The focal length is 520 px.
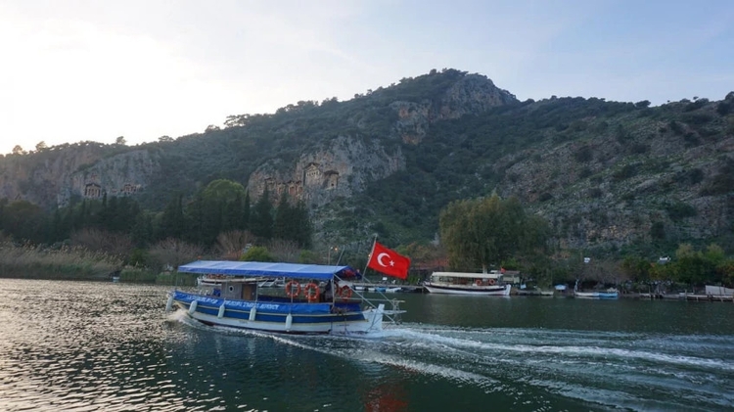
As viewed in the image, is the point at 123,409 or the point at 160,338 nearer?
the point at 123,409

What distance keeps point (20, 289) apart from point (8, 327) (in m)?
27.0

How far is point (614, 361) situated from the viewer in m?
21.3

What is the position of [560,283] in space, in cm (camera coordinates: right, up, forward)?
(2981, -1192, 7962)

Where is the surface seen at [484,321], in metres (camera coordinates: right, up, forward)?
(8.22, -8.05, 35.97)

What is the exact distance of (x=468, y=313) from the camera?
139 ft

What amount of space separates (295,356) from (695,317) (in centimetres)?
3577

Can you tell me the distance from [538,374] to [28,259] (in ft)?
244

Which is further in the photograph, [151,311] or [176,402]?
[151,311]

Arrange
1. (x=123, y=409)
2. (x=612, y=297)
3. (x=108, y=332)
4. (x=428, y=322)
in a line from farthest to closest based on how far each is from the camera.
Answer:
(x=612, y=297), (x=428, y=322), (x=108, y=332), (x=123, y=409)

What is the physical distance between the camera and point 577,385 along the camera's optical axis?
17.7 metres

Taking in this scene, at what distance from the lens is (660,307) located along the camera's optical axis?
5281 cm

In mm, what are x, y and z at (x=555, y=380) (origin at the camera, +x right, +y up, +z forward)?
(6710, -6205, 18391)

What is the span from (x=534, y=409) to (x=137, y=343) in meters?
18.0

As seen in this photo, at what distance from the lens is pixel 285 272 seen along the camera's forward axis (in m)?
28.9

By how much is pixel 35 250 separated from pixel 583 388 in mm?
84238

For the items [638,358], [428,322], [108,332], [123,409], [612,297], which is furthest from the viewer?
[612,297]

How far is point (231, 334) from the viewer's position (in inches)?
1113

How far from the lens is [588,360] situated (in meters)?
21.4

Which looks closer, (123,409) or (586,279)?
(123,409)

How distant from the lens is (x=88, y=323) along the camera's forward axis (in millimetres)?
29719

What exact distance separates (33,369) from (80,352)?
311 cm

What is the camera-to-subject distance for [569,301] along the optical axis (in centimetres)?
6084
